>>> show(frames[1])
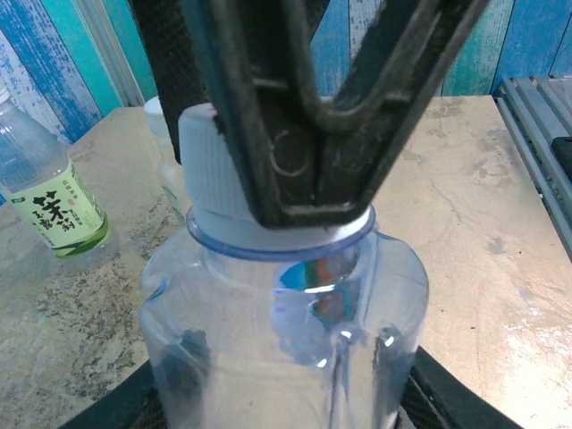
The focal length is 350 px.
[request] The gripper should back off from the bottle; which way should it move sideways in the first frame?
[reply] Right.
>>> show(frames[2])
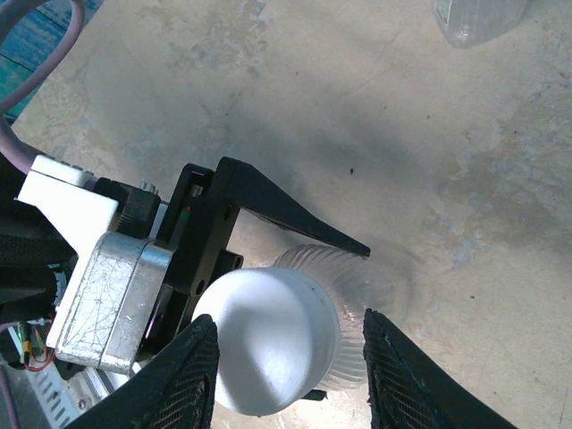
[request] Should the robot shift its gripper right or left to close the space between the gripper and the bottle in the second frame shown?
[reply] Right.
